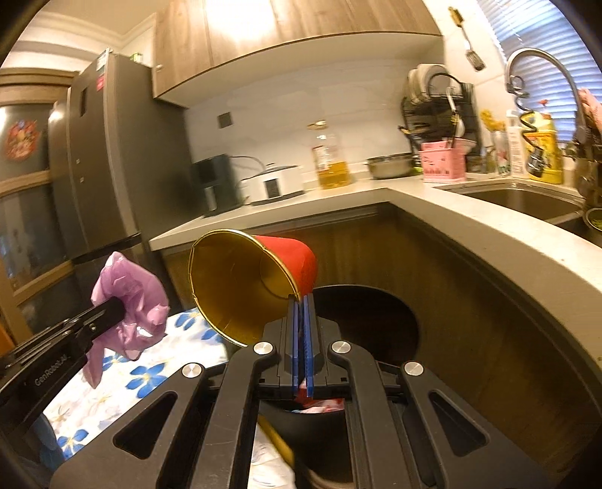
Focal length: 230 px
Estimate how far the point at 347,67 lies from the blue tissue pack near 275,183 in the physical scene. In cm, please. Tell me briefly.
I don't see any blue tissue pack in this image.

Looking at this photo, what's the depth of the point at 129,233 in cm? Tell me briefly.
From the lens, the point at 129,233 is about 77.0 centimeters away.

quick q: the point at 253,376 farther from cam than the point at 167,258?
nope

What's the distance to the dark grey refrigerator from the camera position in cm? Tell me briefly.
The depth of the dark grey refrigerator is 67.2 centimeters.

